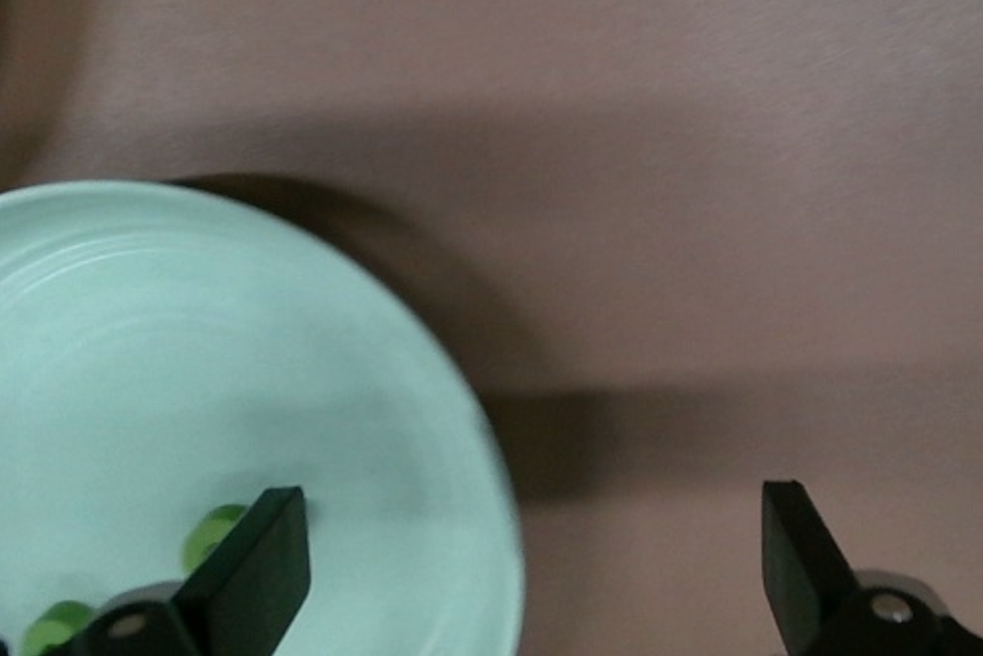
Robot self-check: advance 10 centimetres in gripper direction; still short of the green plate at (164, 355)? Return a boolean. false
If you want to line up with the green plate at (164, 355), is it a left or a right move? left
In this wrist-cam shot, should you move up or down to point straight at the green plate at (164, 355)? up
